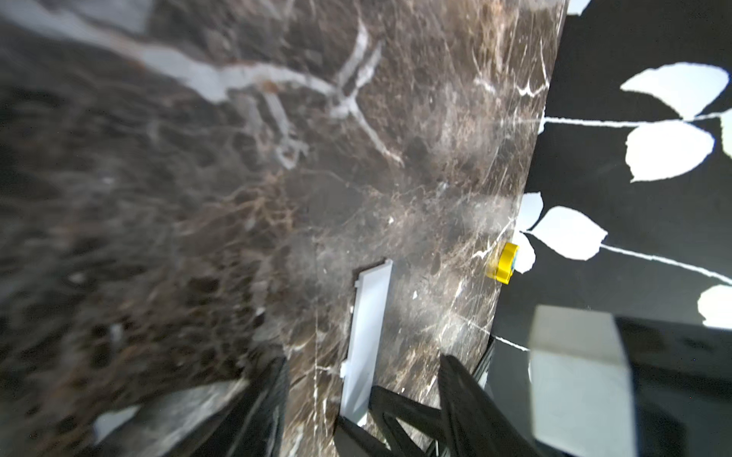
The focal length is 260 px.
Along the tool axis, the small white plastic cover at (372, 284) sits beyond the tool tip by 4 centimetres.
